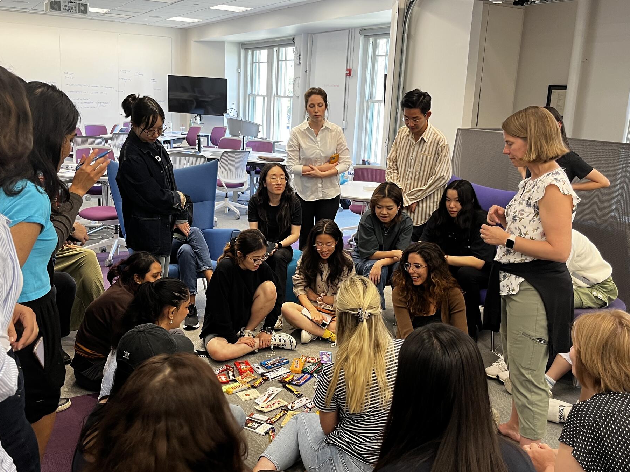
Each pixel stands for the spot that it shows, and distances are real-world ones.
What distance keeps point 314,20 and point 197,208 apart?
17.9 feet

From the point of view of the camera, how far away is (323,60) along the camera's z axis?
9926mm

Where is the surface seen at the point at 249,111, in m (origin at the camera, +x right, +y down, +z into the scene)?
(-1.56, -2.97, 13.15)

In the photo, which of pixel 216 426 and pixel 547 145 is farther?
pixel 547 145

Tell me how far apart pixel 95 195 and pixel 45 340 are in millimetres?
5180

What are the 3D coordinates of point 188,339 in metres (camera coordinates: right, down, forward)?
(-0.51, 0.42, 2.23)

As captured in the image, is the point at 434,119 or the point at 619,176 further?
the point at 434,119

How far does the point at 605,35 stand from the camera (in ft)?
18.0

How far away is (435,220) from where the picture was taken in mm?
3839

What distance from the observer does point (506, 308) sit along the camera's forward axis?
7.87 feet

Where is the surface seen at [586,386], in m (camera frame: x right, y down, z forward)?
(0.77, 0.43, 1.60)

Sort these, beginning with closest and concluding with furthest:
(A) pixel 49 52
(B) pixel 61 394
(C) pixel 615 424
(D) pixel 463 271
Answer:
(C) pixel 615 424 < (B) pixel 61 394 < (D) pixel 463 271 < (A) pixel 49 52

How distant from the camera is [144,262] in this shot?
2.94 meters

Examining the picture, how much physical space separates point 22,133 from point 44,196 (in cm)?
57

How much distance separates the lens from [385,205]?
12.5 feet

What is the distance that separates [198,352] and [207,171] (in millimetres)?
1710

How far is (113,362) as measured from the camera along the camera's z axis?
2095 millimetres

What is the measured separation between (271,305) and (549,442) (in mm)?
1732

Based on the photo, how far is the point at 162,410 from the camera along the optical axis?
1.00m

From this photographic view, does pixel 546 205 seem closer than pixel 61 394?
Yes

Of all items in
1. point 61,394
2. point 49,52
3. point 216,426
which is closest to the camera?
point 216,426

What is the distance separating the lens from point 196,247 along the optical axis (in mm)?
4103

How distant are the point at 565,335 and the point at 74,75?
12.2m
